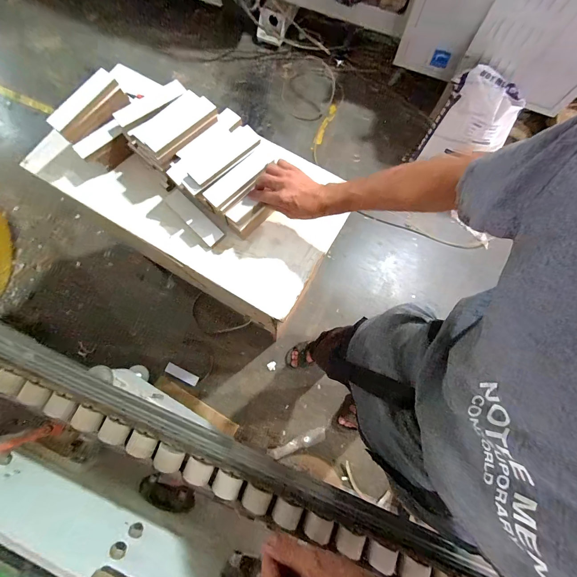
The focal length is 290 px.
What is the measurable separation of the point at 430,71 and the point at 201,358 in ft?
6.079

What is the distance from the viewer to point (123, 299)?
131.0 cm

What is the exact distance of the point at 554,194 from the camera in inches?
8.11

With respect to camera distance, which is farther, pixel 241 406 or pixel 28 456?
pixel 241 406

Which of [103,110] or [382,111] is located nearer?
[103,110]

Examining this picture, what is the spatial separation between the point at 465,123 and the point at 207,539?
1726mm

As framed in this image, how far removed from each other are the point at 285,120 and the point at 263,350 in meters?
1.244

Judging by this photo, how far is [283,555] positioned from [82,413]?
30.1 centimetres

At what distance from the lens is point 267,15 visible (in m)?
1.655

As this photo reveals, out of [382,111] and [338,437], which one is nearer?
[338,437]

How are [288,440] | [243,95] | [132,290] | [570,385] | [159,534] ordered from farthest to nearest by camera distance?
1. [243,95]
2. [132,290]
3. [288,440]
4. [159,534]
5. [570,385]

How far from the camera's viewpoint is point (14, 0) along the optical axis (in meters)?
1.619

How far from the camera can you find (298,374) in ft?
4.132

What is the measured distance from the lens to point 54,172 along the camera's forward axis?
2.120 ft

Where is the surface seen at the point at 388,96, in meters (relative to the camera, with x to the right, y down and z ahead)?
(0.573, -1.104, 1.684)

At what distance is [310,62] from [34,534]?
2.071 meters

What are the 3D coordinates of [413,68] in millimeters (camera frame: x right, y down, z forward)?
(655, -1155, 1534)

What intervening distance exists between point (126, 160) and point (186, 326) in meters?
0.784

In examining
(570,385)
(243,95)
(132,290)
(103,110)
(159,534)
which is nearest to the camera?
(570,385)

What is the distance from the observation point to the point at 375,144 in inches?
64.00

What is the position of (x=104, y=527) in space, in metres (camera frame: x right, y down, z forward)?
(-0.272, 0.354, 0.433)

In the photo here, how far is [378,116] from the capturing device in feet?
5.610

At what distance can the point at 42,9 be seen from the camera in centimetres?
169.3
